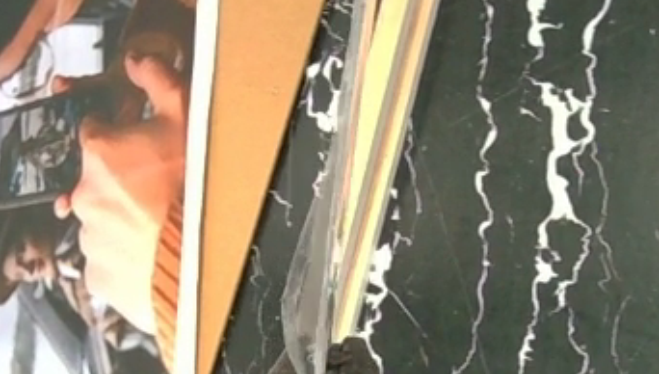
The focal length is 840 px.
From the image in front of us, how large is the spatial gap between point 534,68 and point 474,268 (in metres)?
0.096

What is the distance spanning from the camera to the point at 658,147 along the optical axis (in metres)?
0.347

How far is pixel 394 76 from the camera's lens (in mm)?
417

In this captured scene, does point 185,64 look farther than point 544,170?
Yes

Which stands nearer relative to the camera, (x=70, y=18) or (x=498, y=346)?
(x=498, y=346)

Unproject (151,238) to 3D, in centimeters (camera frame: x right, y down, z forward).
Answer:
(-10.7, 3.2, 51.0)

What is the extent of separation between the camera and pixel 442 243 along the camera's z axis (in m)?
0.400

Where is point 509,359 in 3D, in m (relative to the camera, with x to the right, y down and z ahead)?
(0.082, 0.078, 0.372)

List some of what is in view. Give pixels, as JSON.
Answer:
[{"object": "clear sheet", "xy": [330, 267]}]

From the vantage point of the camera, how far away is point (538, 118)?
38.0cm

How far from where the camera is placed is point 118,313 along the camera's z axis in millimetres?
519

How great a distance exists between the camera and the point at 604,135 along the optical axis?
36.1cm

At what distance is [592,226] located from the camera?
358 mm

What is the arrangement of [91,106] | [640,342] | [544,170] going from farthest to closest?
1. [91,106]
2. [544,170]
3. [640,342]

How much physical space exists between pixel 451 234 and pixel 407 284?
3.4cm

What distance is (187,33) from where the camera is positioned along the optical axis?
512mm

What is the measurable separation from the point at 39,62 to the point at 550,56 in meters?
0.369

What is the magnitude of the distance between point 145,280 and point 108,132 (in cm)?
10.2
